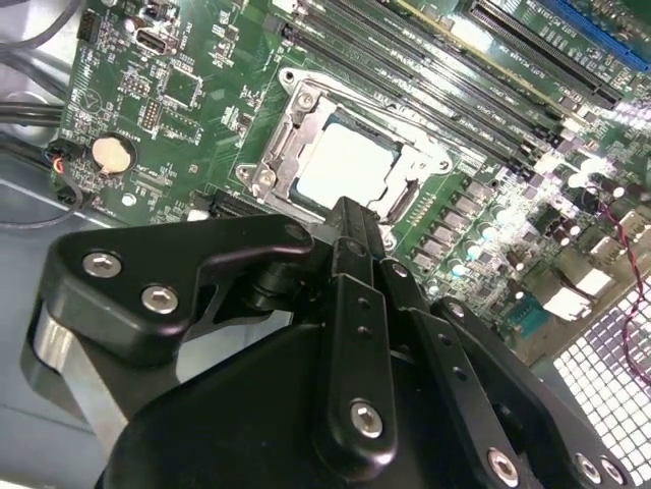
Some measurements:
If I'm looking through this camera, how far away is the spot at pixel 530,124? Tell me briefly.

The spot at pixel 530,124 sits about 20.7 centimeters away.

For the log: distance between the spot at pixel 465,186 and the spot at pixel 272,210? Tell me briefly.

Somewhere around 11.0 centimeters.

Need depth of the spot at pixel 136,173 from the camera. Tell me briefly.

The depth is 22.5 centimeters.

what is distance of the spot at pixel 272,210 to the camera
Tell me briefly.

That's 23.5 centimeters.

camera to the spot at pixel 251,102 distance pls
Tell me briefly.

I'd say 20.6 centimeters.

